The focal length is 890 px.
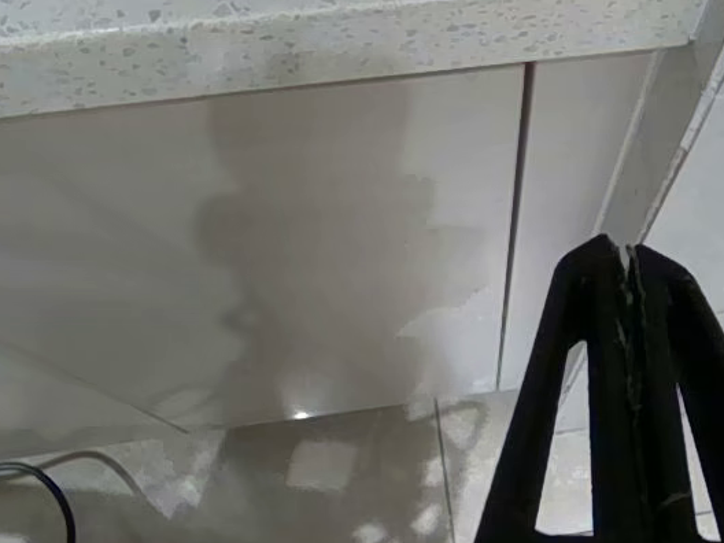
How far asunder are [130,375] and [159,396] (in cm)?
9.9

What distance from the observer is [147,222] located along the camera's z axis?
1.571ft

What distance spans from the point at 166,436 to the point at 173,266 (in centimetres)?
59.4

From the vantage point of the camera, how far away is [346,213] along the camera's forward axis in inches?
19.23

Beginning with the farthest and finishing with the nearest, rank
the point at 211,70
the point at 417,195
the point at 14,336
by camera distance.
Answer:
the point at 14,336 → the point at 417,195 → the point at 211,70

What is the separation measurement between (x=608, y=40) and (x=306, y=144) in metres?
0.145

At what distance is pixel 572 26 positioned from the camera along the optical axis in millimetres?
303

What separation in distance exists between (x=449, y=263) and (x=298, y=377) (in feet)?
1.017

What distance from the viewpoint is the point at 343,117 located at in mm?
377

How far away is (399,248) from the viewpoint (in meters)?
0.548

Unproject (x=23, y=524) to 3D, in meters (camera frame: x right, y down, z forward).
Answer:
(-0.395, 0.305, 1.145)

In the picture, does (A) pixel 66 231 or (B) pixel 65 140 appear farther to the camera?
(A) pixel 66 231

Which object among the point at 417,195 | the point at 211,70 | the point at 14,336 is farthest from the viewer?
the point at 14,336

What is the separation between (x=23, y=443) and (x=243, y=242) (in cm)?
62.2

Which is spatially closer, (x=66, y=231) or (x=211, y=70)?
(x=211, y=70)

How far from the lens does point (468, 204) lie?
48.3 centimetres

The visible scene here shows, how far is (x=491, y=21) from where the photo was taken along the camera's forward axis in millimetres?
297

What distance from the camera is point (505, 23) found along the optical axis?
0.299 metres

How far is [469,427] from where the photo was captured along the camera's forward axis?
1.035 meters

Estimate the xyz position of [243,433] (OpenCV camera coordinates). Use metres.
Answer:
(-0.133, 0.191, 1.080)

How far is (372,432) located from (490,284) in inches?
18.35

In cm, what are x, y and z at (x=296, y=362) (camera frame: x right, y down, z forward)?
(-5.2, 8.0, 79.4)

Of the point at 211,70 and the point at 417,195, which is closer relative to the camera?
the point at 211,70
